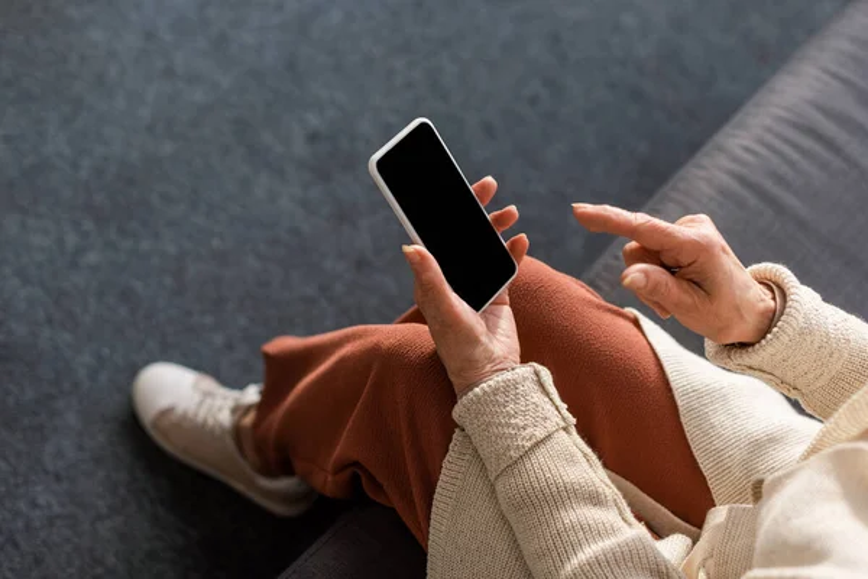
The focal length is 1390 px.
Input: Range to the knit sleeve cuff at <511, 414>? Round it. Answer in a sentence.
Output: The knit sleeve cuff at <511, 414> appears at a camera distance of 1.1 m.
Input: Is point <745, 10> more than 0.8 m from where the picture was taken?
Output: Yes.
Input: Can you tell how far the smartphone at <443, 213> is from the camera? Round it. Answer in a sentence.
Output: The distance between the camera and the smartphone at <443, 213> comes out to 1.1 m.
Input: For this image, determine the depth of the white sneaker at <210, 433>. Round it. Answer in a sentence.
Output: From where the picture was taken, the white sneaker at <210, 433> is about 1.4 m away.
